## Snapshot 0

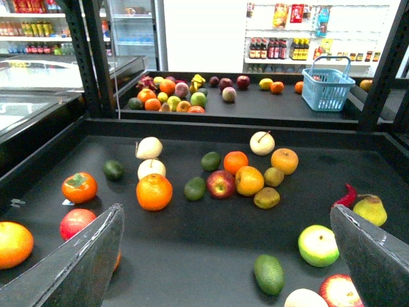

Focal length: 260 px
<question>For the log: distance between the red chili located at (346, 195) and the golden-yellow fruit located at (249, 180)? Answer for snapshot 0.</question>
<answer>Going straight from the red chili located at (346, 195) to the golden-yellow fruit located at (249, 180) covers 281 mm.</answer>
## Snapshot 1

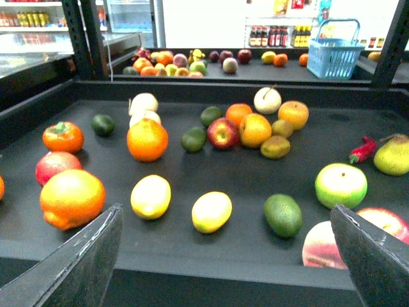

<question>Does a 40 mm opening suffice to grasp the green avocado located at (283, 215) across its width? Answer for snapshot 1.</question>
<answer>No.</answer>
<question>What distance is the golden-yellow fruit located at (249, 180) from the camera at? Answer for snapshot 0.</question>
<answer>Measured from the camera, the golden-yellow fruit located at (249, 180) is 714 mm away.</answer>
